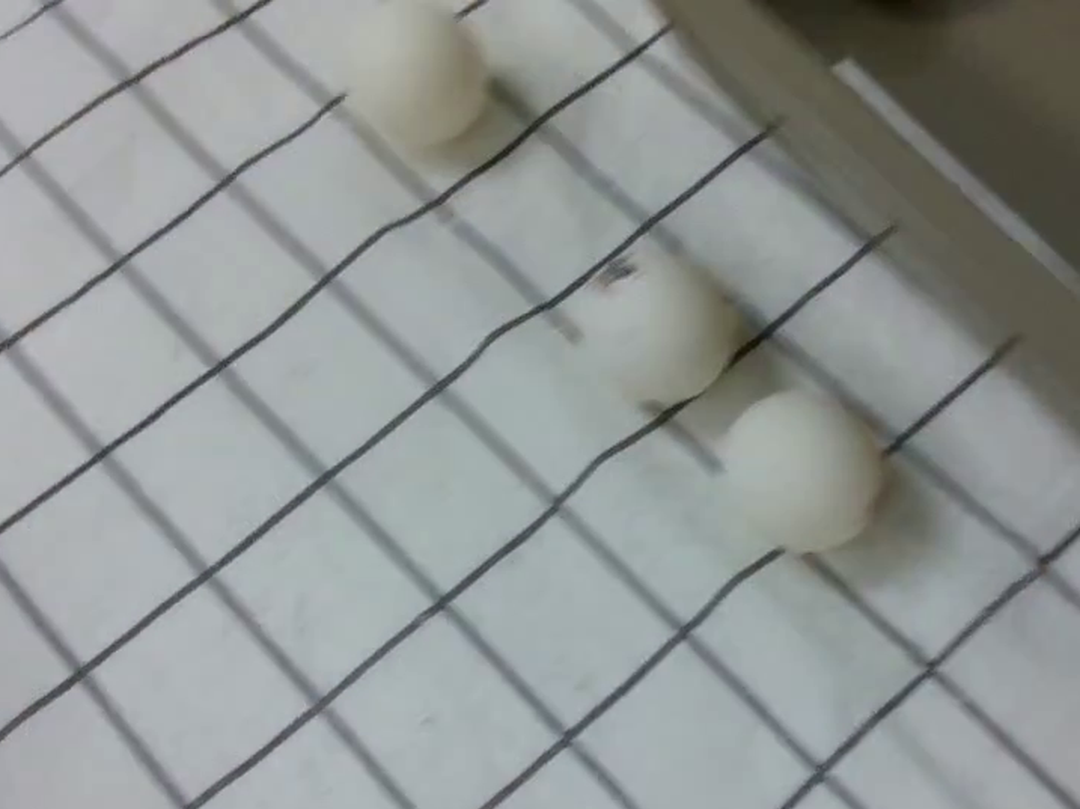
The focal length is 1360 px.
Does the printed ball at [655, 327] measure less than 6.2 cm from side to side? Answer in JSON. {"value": true}
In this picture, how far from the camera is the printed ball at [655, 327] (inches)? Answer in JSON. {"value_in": 13}
